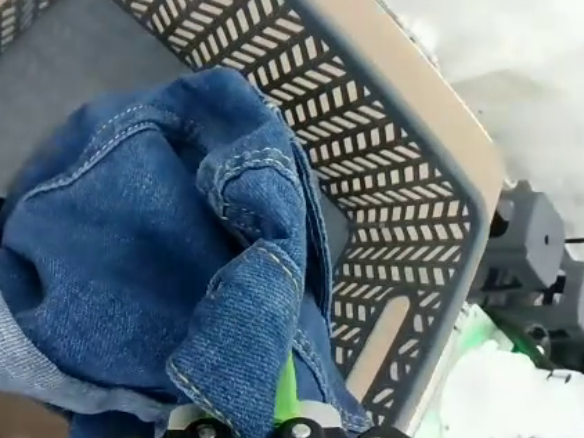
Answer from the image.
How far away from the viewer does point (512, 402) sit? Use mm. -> 601mm.
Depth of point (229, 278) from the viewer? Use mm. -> I'd say 119mm.
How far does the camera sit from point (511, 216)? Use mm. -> Approximately 1547mm.
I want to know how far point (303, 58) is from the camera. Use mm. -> 273mm.
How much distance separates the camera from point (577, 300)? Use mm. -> Maybe 1719mm.
